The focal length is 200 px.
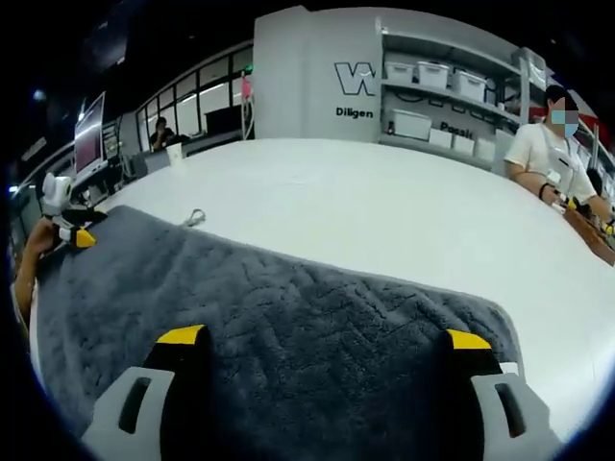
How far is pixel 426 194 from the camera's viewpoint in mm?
322

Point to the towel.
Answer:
[269,297]

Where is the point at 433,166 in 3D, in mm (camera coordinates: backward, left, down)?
(-524, -358, -223)

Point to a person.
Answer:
(552, 159)

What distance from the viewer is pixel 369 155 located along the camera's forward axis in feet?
1.918

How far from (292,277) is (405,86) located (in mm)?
2016

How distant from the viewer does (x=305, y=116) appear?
2.273 m

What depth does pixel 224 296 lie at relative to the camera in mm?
114

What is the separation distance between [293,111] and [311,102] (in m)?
0.266

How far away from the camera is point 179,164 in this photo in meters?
0.637

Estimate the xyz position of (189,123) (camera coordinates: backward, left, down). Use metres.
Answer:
(-3.437, 2.943, -2.668)

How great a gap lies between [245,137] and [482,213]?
9.258 feet

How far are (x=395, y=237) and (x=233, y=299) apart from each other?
0.170 meters

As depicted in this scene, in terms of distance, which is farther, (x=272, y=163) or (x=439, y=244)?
(x=272, y=163)

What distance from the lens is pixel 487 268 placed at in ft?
0.524

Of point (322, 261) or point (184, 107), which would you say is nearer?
point (322, 261)

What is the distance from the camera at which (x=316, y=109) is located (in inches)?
86.37

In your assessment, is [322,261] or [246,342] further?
[322,261]

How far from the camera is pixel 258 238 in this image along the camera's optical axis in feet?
0.686
